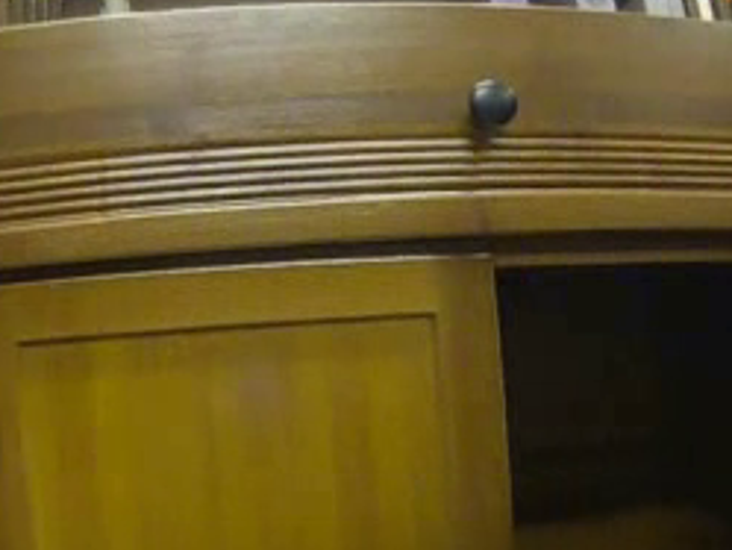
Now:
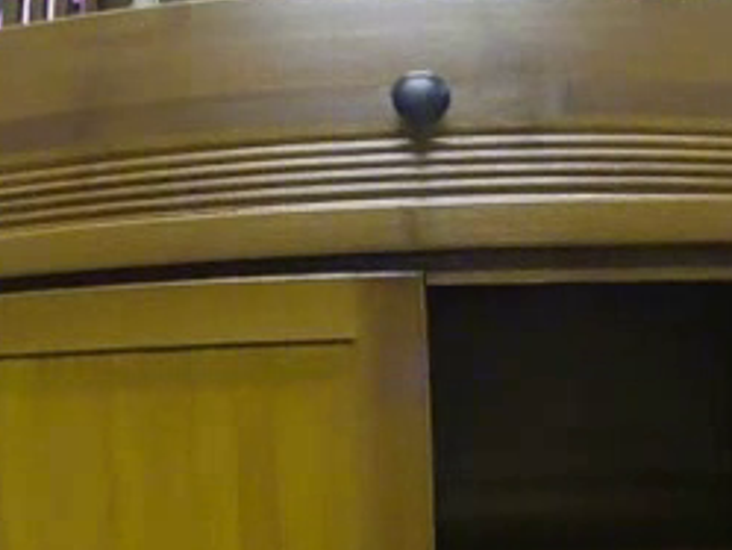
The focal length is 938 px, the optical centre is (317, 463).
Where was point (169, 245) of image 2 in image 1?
[264, 228]
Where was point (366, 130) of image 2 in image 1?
[437, 129]
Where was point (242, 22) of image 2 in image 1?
[324, 26]
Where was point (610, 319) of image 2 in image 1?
[550, 307]
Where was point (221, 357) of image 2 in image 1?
[317, 332]
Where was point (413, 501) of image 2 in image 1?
[491, 456]
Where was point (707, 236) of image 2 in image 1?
[713, 226]
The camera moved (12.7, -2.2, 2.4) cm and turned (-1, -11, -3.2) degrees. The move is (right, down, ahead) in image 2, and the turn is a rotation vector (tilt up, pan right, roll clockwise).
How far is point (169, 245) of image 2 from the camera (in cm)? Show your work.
Match in image 1: (264, 228)
Lens distortion: too large to triangulate
Estimated depth ≈ 39.3 cm
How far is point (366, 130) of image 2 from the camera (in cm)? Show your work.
Match in image 1: (437, 129)
Lens distortion: too large to triangulate
Estimated depth ≈ 38.3 cm
